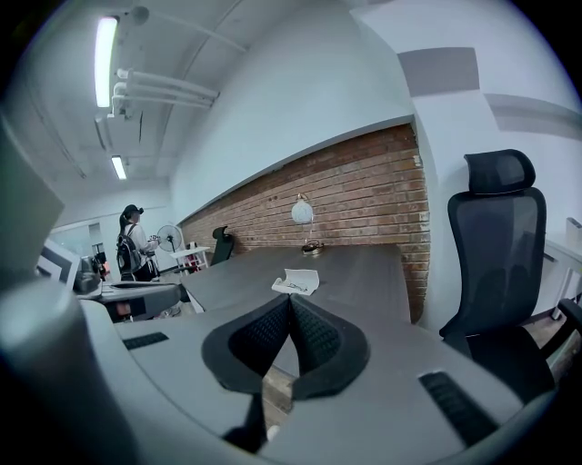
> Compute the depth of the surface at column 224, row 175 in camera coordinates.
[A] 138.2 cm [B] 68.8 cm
A
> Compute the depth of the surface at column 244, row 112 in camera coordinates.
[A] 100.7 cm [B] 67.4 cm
A
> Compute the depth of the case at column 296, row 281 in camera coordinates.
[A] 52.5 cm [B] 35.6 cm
A
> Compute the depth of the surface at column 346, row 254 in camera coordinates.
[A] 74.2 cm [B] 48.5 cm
A
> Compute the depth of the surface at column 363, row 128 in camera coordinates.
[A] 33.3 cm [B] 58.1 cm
B
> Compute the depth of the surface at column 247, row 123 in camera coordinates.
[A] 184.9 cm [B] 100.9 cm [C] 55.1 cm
B
